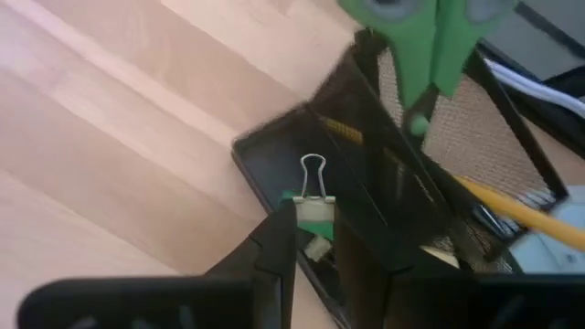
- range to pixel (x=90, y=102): 19 cm
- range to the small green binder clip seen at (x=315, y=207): 10 cm
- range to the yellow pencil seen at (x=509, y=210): 12 cm
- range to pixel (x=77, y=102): 18 cm
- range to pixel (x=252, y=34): 21 cm
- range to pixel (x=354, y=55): 12 cm
